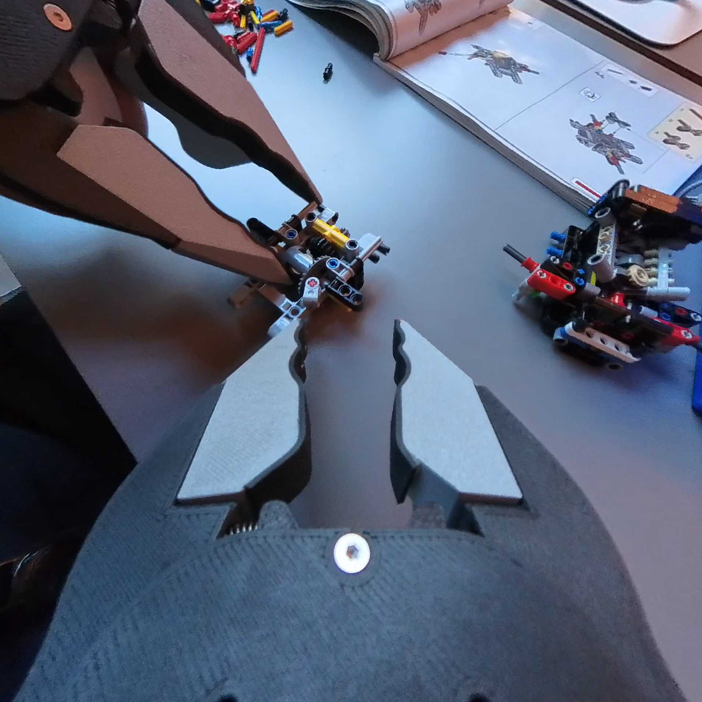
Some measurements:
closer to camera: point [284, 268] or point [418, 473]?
Point [418, 473]
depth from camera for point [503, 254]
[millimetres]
205 mm
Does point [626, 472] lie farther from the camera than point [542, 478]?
Yes
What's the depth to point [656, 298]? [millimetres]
161 mm
